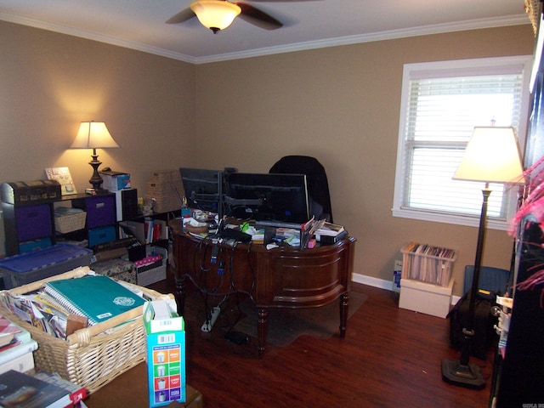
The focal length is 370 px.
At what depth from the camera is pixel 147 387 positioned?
965 millimetres

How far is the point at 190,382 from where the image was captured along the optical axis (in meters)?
2.27

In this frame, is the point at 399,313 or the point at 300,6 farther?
the point at 399,313

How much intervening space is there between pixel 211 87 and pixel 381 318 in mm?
3335

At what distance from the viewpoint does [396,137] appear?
11.4 feet

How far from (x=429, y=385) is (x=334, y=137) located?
2.40 m

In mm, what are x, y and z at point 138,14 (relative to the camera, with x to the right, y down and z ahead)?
(-1075, -1518, 2941)

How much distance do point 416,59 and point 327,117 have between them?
0.97 metres

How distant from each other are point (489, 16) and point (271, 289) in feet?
8.80

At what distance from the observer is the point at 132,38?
3730 mm

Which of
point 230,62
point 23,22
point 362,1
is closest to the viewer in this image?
point 362,1

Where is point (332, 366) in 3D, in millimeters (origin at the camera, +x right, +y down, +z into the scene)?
(405, 1084, 2439)

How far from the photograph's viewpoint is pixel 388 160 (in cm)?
354

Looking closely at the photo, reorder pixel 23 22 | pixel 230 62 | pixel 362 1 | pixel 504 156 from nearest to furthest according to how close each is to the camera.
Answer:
pixel 504 156, pixel 362 1, pixel 23 22, pixel 230 62

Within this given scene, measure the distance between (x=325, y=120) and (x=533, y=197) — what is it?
3.28 m

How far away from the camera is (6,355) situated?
845 millimetres

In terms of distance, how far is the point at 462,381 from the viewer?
89.8 inches

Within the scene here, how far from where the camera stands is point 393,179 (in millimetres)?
3529

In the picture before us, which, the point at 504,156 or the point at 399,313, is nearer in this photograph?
the point at 504,156

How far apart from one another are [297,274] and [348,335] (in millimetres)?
847

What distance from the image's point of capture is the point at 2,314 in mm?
1028

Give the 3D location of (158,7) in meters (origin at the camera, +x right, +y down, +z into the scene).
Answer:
(-0.85, -1.47, 2.75)
